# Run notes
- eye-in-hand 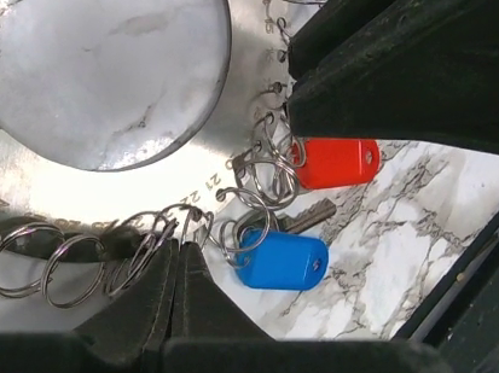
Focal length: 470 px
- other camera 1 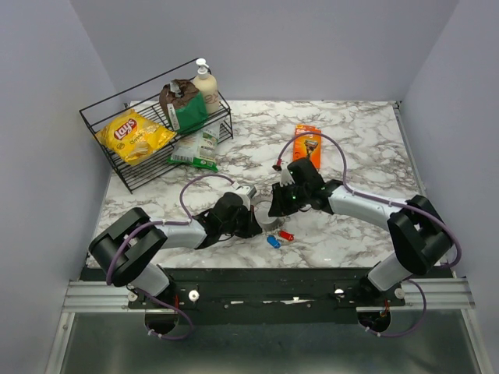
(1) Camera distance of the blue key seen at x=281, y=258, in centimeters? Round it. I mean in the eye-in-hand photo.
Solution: roughly 18 cm
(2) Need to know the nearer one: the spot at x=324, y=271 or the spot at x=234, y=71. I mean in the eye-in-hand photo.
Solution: the spot at x=234, y=71
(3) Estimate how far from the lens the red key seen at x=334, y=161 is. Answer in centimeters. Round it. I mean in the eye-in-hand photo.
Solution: roughly 18 cm
